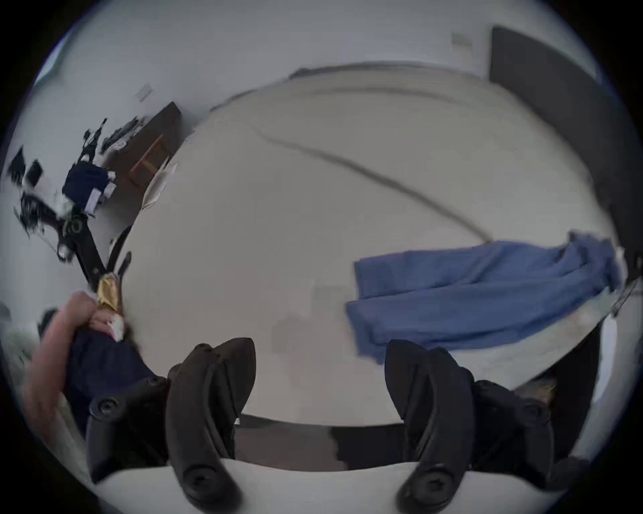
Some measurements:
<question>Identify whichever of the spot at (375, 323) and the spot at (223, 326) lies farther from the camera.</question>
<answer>spot at (223, 326)</answer>
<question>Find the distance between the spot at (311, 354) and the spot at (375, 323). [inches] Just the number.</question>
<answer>3.5</answer>
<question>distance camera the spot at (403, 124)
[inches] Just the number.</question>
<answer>13.9</answer>
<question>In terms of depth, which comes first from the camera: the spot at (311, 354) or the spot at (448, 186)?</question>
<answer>spot at (311, 354)</answer>
